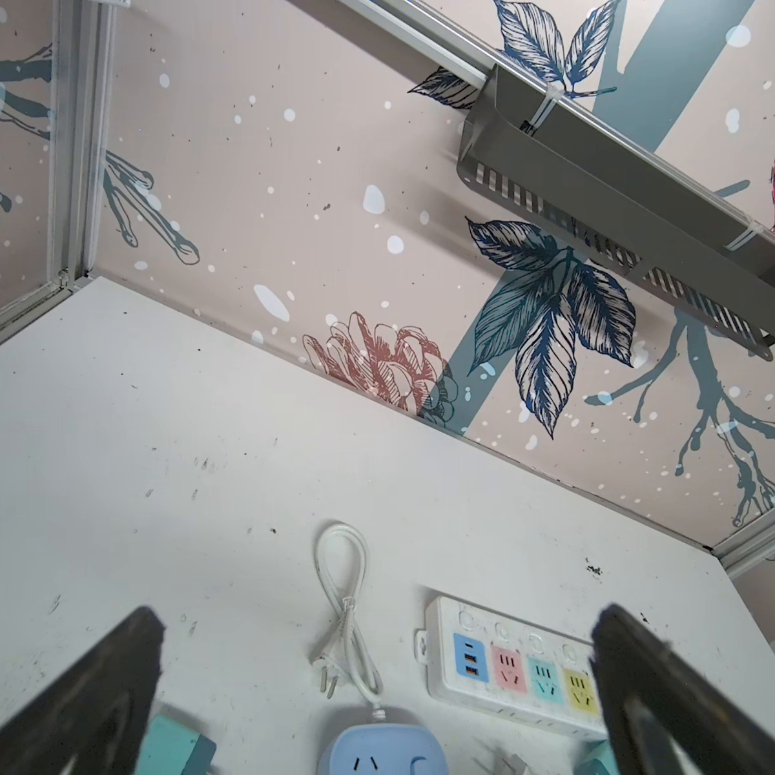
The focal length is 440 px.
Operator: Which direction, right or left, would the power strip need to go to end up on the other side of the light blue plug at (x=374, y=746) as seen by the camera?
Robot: left
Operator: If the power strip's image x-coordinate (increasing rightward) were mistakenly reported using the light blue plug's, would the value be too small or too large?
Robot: too small
